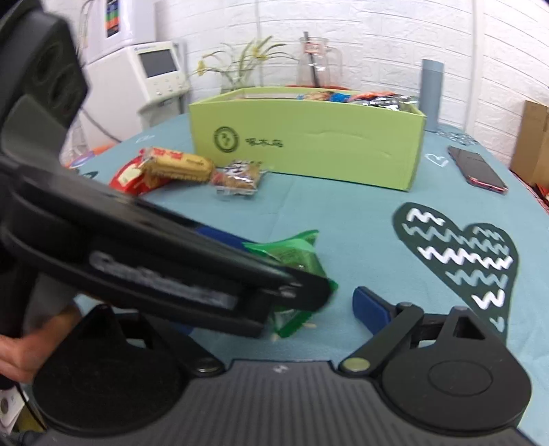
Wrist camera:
### In terms of distance from the camera, does the screen at x=155, y=71 exceed the yellow biscuit pack at x=178, y=166? Answer yes or no.
Yes

### In terms of distance from the camera, does the red packet at x=129, y=177 exceed the spot at x=174, y=136? Answer yes or no.
No

### In terms of distance from the camera, does the spot at x=210, y=51 exceed the spot at x=417, y=141? Answer yes or no.
Yes

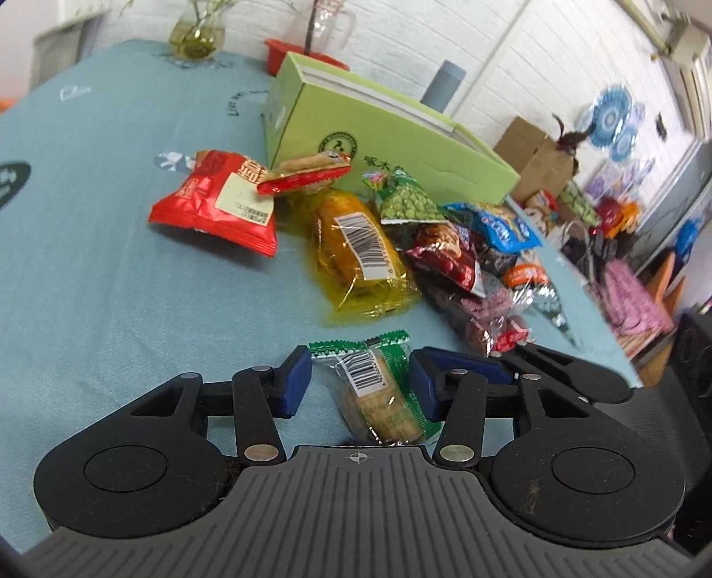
### In terms of distance from the camera, does the spot at x=207, y=246 exceed the light-green cardboard box at x=390, y=146? Answer yes or no.
No

### In terms of distance from the camera, does the spot at x=345, y=58 exceed the spot at x=216, y=363? Answer yes or no.
Yes

### In terms of distance from the camera, does the spot at x=492, y=396 exceed the spot at x=462, y=133? Answer yes or no.
No

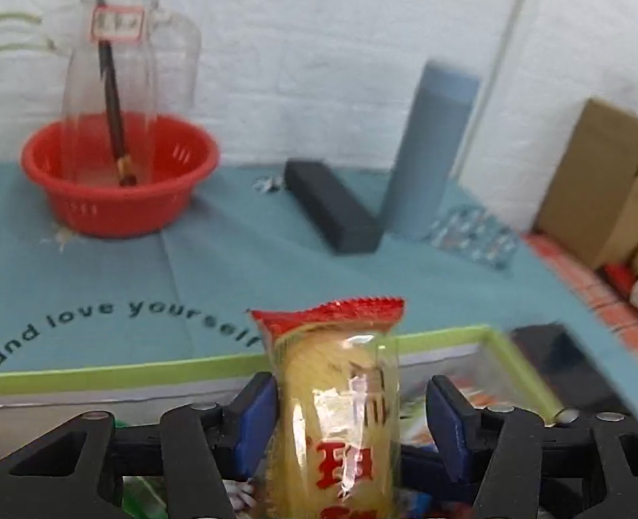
### In terms of distance from the camera, does the cake packet at x=338, y=419 exceed the open green cardboard box at x=47, y=381? Answer yes or no.
No

### In terms of distance from the camera, does the spot at x=291, y=153 exceed the spot at x=280, y=339? Answer yes or no.
Yes

### In terms of distance from the camera, does the pitcher at x=127, y=71 exceed the spot at x=211, y=99? Answer yes or no.
No

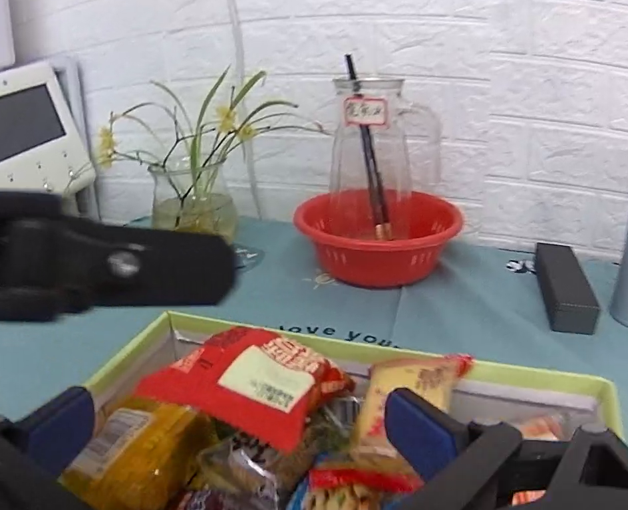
### In terms of distance from the camera, does the spot at x=481, y=383 exceed the red snack packet at x=256, y=380? Answer yes or no.
Yes

### In terms of distance from the camera, does the green box at x=608, y=396 exceed the spot at x=49, y=353? Answer yes or no.
No

### In terms of distance from the camera, does the spot at x=475, y=256 exceed the spot at x=134, y=347? Answer yes or no.
Yes

